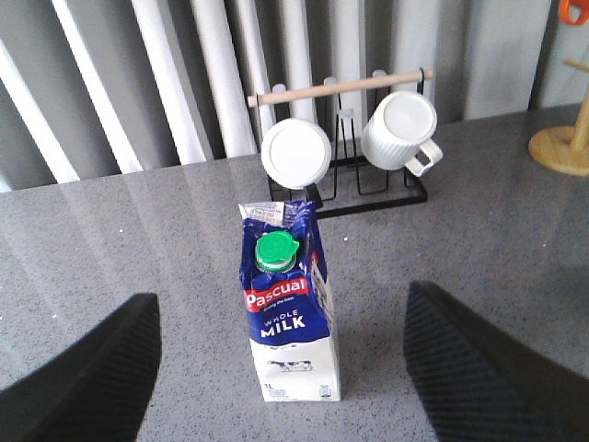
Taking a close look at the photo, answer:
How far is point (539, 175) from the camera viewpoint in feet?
2.222

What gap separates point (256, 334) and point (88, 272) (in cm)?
36.6

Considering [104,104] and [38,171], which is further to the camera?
[38,171]

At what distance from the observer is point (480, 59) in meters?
0.757

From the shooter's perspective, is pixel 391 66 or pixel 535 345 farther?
pixel 391 66

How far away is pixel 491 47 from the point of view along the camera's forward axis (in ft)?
2.438

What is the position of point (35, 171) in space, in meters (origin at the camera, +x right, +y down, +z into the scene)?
(-0.469, -0.053, 0.824)

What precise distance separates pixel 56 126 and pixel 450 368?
79.5 centimetres

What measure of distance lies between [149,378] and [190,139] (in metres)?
0.712

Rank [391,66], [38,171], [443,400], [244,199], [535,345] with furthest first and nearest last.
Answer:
1. [38,171]
2. [391,66]
3. [244,199]
4. [535,345]
5. [443,400]

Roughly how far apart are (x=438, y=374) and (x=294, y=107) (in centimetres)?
68.5

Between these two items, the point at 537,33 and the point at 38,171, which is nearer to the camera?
the point at 537,33

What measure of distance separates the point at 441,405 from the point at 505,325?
449 mm

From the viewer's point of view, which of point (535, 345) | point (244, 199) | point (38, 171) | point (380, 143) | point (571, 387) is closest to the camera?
point (571, 387)

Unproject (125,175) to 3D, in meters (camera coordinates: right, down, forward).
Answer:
(-0.303, -0.045, 0.810)

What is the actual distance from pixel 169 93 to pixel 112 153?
182mm

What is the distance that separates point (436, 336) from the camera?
0.313ft

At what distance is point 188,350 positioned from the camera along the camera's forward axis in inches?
19.98

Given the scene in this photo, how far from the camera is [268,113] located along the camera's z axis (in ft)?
2.483

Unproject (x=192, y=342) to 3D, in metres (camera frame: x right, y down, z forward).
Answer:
(-0.116, 0.161, 0.516)

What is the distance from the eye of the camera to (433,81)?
0.780 m

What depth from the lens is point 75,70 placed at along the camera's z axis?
0.731m

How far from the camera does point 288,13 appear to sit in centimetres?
68.1
